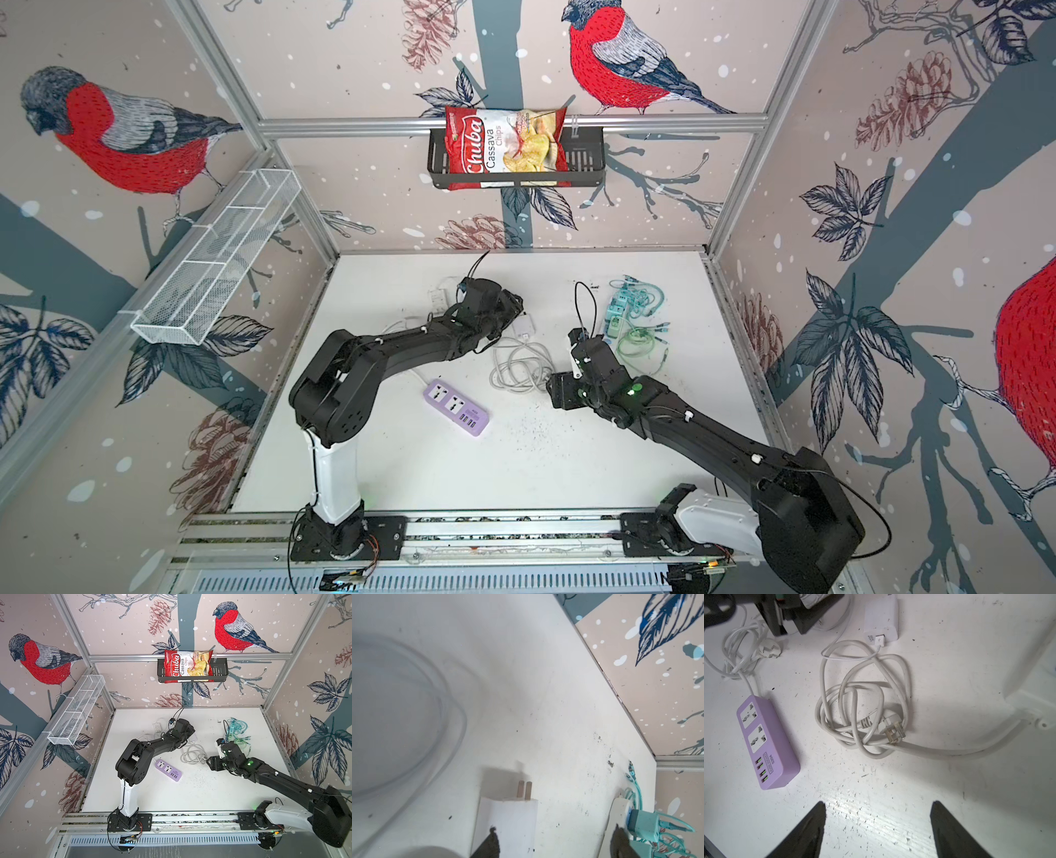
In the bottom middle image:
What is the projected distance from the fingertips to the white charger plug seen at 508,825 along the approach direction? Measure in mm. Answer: 37 mm
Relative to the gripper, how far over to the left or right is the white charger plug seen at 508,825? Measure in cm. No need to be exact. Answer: 4 cm to the left
